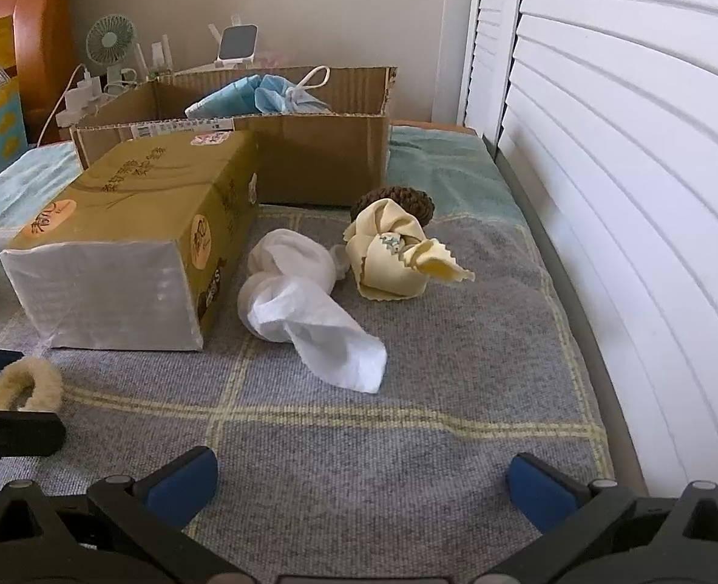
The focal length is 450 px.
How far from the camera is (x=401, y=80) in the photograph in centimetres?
90.6

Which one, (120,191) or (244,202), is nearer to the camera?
(120,191)

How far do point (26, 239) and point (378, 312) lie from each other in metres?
0.163

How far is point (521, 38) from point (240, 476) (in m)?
0.418

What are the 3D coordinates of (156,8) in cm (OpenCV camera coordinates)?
(-44.6, -65.1, 79.8)

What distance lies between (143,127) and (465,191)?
0.224m

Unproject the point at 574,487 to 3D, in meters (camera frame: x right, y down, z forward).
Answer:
(0.050, 0.044, 0.089)

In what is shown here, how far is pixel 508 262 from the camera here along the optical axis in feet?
0.767

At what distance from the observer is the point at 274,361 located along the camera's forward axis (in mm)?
185

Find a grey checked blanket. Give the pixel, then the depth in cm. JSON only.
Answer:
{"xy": [411, 468], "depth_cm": 14.4}

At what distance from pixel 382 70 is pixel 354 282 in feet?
0.728

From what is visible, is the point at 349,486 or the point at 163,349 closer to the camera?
the point at 349,486

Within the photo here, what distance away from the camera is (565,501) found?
3.49 inches

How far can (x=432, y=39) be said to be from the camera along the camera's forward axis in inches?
33.09

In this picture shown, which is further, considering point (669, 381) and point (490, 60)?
point (490, 60)

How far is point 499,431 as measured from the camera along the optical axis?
0.518 ft

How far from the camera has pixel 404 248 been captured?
197mm

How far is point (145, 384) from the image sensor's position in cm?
17.3
